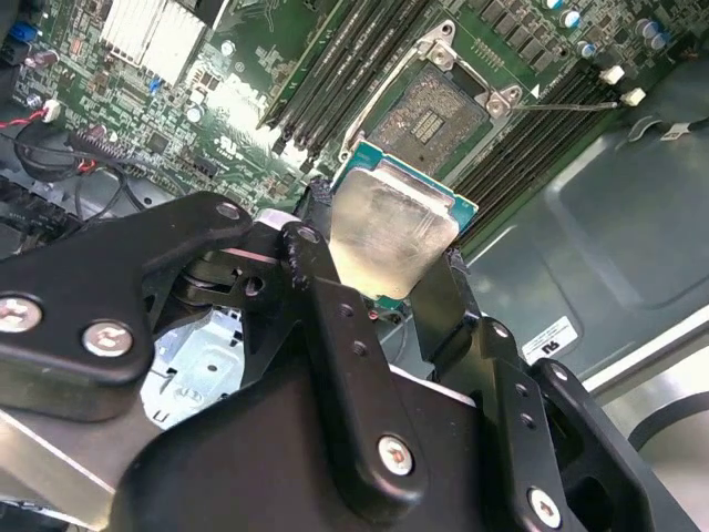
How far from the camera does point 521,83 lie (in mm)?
258

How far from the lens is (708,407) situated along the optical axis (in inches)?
11.87

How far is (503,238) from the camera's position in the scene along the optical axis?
30.8 centimetres

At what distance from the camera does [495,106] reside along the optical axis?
0.263 m

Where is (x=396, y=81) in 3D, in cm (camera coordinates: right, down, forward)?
(2.6, -10.7, 25.8)

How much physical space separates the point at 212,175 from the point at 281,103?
0.233ft

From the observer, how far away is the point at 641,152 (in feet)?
0.816

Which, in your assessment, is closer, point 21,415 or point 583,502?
point 21,415

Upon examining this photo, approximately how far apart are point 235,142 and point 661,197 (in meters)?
0.245

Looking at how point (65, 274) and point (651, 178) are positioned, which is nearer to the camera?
point (65, 274)

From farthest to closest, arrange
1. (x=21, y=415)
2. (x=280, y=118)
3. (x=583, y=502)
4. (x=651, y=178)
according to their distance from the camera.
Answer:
(x=280, y=118) > (x=651, y=178) > (x=583, y=502) > (x=21, y=415)

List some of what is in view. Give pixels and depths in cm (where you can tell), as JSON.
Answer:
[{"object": "thin wire lever", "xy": [576, 106]}, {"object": "cpu", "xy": [393, 237], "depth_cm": 14.5}]

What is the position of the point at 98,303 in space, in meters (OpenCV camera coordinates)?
(-0.038, 0.006, 0.064)

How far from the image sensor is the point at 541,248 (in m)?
0.271

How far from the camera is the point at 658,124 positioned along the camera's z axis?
0.245 m

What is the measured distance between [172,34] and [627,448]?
0.273 meters

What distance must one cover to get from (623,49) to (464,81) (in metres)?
0.090

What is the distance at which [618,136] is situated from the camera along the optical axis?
10.59 inches
